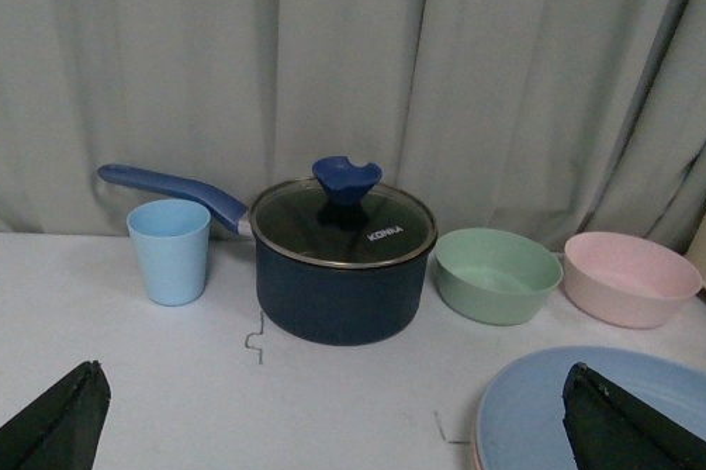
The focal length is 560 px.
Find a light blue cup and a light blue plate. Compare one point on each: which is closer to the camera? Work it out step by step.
Light blue cup: at (165, 276), depth ≈ 52.6 cm
Light blue plate: at (508, 420), depth ≈ 40.8 cm
Compare the depths: 40.8 < 52.6
Closer to the camera: light blue plate
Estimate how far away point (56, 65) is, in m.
0.521
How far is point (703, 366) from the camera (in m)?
0.491
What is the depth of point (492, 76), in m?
0.512
